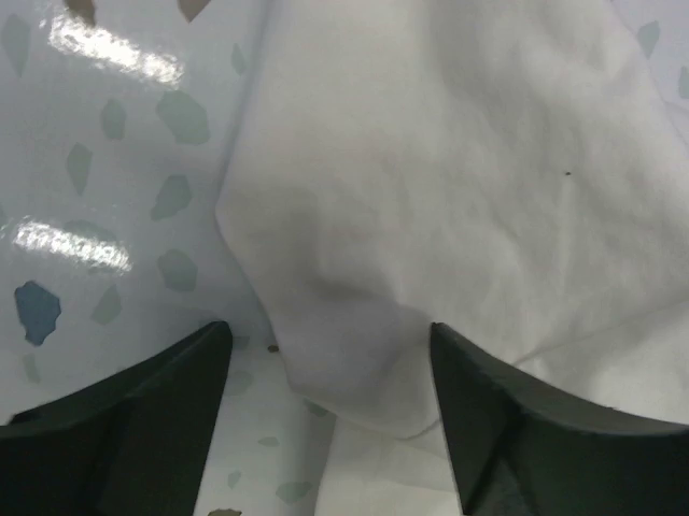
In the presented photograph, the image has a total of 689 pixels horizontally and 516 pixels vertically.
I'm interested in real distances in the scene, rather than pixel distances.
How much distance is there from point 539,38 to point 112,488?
0.182 m

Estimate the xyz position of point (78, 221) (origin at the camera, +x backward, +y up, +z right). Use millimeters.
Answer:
(-130, 12, -85)

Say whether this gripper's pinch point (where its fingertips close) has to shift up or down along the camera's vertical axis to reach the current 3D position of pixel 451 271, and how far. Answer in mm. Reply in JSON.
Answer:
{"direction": "up", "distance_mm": 21}

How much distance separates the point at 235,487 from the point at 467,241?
13.7 centimetres

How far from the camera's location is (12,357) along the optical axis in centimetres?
13.5

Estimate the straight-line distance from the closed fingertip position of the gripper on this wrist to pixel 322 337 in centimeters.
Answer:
0.5

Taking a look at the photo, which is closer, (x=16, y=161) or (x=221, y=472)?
(x=16, y=161)

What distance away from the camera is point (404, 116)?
147 mm

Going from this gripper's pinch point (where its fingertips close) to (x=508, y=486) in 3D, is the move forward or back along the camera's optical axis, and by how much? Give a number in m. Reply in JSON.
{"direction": "back", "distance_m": 0.071}

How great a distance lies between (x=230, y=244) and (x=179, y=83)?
53mm

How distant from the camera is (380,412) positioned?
155 millimetres

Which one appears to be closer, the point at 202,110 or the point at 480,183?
the point at 202,110

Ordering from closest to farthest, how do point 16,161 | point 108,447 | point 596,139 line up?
point 108,447
point 16,161
point 596,139

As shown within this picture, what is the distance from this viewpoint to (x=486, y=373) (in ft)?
0.310

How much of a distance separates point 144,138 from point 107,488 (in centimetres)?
9.8

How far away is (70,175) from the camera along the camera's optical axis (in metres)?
0.126

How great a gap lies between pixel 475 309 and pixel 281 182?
8.4 cm

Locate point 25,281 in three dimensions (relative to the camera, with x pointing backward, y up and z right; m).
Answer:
(-0.130, -0.006, -0.102)

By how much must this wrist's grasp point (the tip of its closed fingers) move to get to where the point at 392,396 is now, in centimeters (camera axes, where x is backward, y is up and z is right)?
(-0.6, -2.5, 2.3)

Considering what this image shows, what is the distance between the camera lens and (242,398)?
0.162 metres

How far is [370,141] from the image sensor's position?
0.146 metres

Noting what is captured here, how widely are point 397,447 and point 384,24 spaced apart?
0.155m

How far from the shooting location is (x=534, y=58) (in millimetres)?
151

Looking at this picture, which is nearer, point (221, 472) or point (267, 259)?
point (267, 259)

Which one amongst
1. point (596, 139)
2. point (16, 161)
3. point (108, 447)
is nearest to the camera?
point (108, 447)

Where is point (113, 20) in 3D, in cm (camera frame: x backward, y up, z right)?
(-11.8, 6.9, -6.8)

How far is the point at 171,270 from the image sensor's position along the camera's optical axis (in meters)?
0.142
